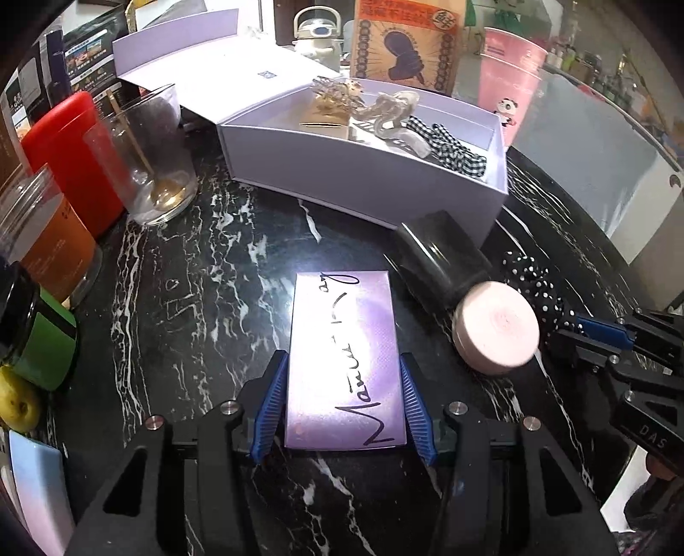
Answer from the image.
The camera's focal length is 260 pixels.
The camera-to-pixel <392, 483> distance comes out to 9 cm.
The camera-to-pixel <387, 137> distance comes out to 25 cm.
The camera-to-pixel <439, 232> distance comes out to 13 cm.
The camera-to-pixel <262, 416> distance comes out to 7 cm.
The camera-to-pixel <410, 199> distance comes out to 15 cm.
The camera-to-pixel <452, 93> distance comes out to 28 cm.
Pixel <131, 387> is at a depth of 11 cm.
